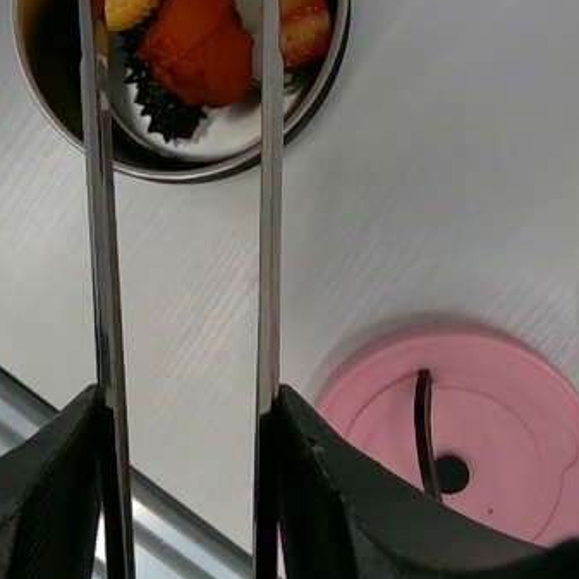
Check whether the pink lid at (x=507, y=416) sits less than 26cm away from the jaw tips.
Yes
